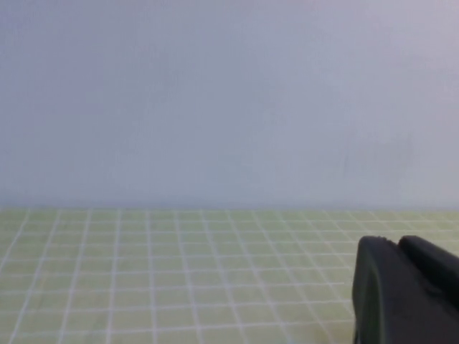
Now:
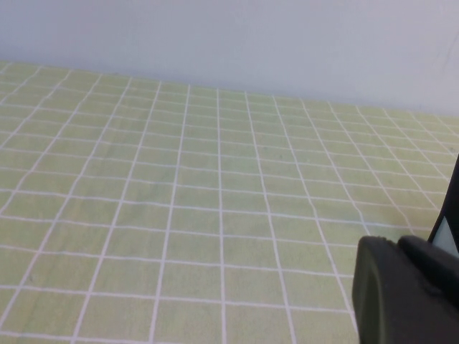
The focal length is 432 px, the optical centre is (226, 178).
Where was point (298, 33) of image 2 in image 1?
[217, 155]
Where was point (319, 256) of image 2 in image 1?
out of view
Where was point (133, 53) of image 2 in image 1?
[62, 186]
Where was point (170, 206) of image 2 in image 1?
out of view
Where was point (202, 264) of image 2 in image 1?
out of view
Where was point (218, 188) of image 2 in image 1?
[152, 329]
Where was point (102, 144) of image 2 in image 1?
[32, 294]
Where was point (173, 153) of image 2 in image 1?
[106, 293]
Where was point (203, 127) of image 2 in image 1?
[135, 257]
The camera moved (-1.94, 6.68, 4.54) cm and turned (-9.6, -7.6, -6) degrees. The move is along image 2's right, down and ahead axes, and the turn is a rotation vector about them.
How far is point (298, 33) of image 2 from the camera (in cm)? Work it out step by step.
Same point in image 1: (217, 155)
Lens distortion: small
With the camera's turn undone = (217, 155) rotated by (9.6, 7.6, 6) degrees = (281, 83)
Parallax in y = 83 - 33 = 50 px
Pixels from centre = 83 - 178 = -95 px
Depth = (focal length * move down - pixels from centre * move ahead) / parallax = (432 * 6.68 - (-95) * 4.54) / 50 = (2885.76 - (-431.3)) / 50 = 3317.06 / 50 = 66.3 cm
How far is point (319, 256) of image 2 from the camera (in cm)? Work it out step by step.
Same point in image 1: out of view, so can't triangulate
Estimated depth ~ 38.4 cm
